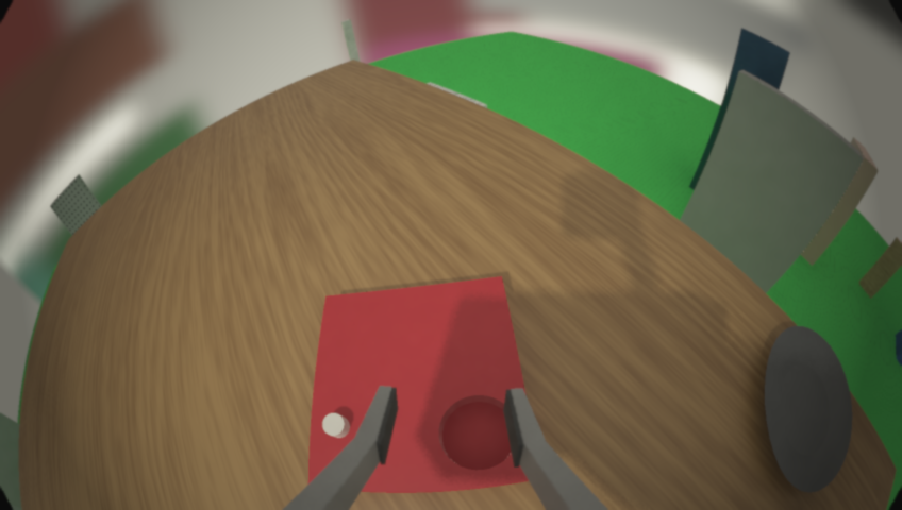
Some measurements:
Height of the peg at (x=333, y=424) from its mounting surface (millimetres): 9
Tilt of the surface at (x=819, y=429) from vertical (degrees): 90
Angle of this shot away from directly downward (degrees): 40
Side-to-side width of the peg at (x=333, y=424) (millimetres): 14
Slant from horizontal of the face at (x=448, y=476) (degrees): 0
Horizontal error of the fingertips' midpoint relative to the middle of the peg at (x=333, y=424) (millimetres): 74
